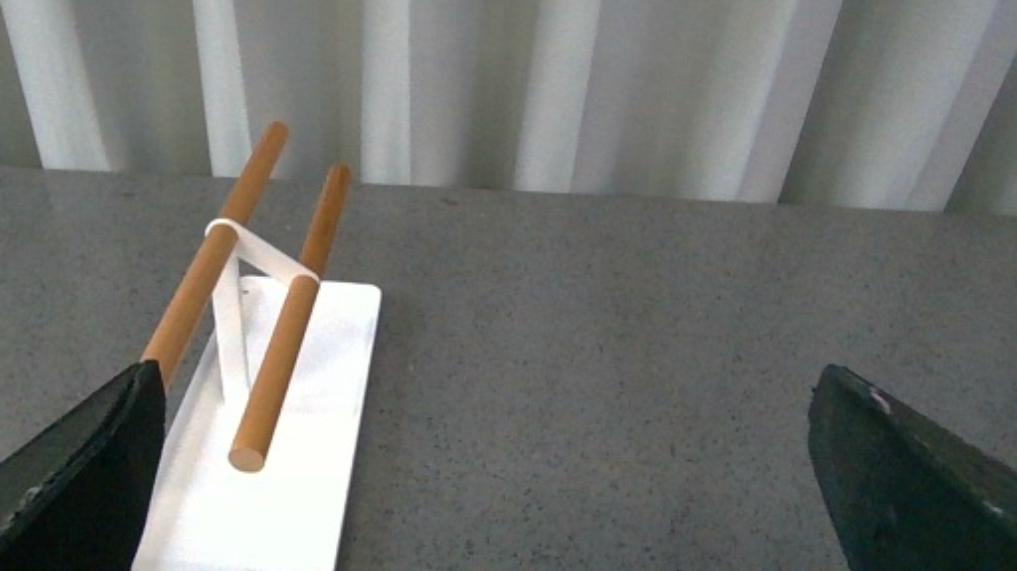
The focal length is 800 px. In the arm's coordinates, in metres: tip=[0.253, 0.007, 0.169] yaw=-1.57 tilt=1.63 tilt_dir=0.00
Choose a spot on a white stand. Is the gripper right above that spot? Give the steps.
White stand: at (229, 534)
Going straight down, the gripper lands: below the image
Error right in the image ≈ -0.090 m
Error up in the image ≈ 0.207 m
Image right, in the arm's axes = (cos(yaw), sin(yaw)) = (cos(-1.57), sin(-1.57)) = (0.001, -1.000)
Image up, in the arm's axes = (-sin(yaw), cos(yaw)) = (1.000, 0.001)
Move = error right * image right + error up * image up = -0.090 * (0.001, -1.000) + 0.207 * (1.000, 0.001) = (0.207, 0.090) m
Target = tip + move = (0.253, 0.007) + (0.207, 0.090) = (0.460, 0.097) m
Distance to move = sqrt(0.207^2 + 0.090^2) = 0.226 m
Lined up (within 0.02 m)? 0.226 >= 0.02, so no
